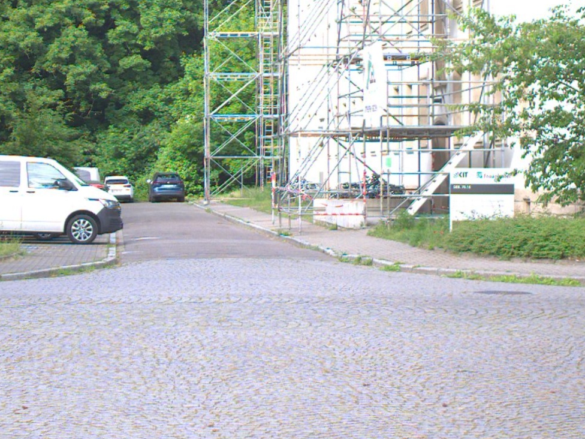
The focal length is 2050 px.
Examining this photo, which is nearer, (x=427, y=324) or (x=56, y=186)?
(x=427, y=324)

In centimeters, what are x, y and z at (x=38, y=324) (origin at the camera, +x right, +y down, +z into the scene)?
(-242, 100, 1956)

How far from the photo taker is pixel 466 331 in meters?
19.3

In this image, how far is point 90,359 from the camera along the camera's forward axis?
16025 mm

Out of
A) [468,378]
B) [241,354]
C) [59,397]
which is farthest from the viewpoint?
[241,354]

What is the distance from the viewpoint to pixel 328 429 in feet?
39.3

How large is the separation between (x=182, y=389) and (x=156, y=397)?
486 mm

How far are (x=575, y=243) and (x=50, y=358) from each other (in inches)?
701

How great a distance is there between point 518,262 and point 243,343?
1607cm

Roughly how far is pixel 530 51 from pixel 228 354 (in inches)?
753

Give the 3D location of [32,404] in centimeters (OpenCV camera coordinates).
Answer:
(-165, 117, 1303)

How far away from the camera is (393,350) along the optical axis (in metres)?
16.9

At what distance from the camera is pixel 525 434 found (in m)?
11.8

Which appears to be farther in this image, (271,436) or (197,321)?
(197,321)

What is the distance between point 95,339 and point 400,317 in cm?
422

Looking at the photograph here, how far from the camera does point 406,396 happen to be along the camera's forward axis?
13698 millimetres

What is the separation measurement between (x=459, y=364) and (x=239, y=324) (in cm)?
433

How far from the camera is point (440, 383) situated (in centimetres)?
1449

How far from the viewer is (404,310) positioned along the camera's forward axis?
71.1 ft

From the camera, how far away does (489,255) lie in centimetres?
3500

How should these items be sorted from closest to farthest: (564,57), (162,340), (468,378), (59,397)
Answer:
(59,397)
(468,378)
(162,340)
(564,57)

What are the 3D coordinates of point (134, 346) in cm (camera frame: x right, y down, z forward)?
(-132, 106, 1718)

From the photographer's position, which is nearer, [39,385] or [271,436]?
[271,436]
